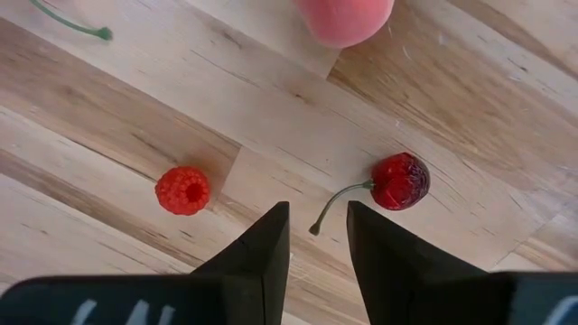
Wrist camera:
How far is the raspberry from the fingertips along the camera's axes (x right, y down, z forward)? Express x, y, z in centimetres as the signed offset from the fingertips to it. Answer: (-6.0, -0.6, 2.0)
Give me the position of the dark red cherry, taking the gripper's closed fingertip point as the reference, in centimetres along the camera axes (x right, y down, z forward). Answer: (3.3, -1.1, 1.3)
